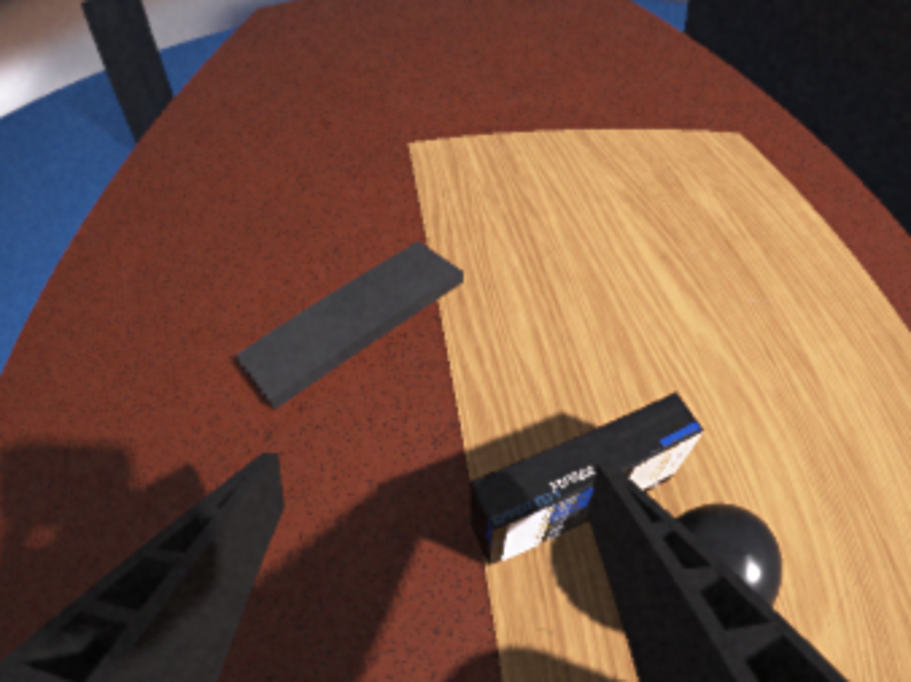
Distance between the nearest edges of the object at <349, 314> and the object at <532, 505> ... 3in
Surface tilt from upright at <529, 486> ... 90 deg
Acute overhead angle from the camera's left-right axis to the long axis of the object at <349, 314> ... 42 deg
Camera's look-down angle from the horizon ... 49 deg
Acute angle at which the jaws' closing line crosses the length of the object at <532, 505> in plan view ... 24 deg
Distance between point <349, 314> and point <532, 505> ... 5in
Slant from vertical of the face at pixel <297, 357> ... 90 deg
